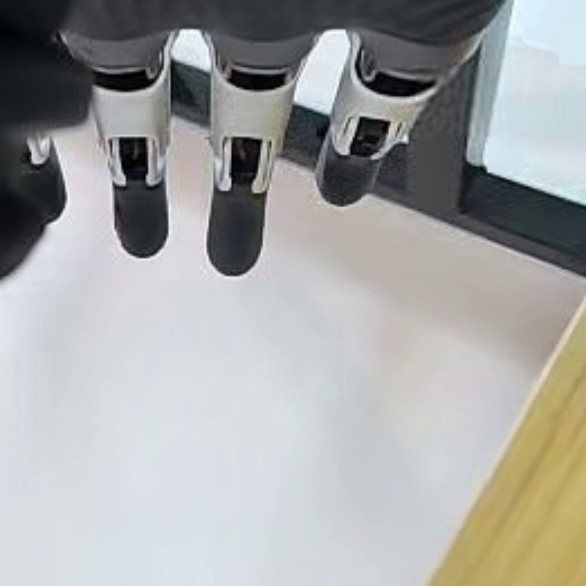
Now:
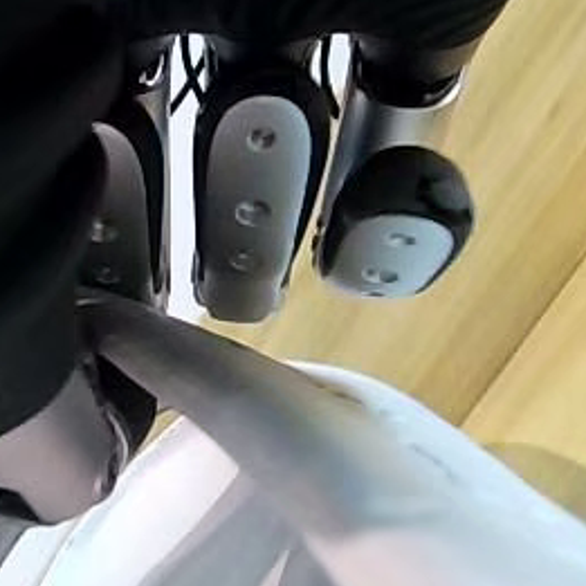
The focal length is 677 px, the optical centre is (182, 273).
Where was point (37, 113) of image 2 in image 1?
on the gripper
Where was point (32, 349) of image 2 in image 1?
on the gripper
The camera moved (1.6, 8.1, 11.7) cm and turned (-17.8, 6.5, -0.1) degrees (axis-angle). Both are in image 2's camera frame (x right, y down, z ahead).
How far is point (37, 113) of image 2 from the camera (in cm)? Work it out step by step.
In image 1: it moves with the camera, so can't triangulate
Depth ≈ 5.5 cm
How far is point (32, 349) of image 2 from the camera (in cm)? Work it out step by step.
In image 1: it moves with the camera, so can't triangulate
Depth ≈ 7.0 cm
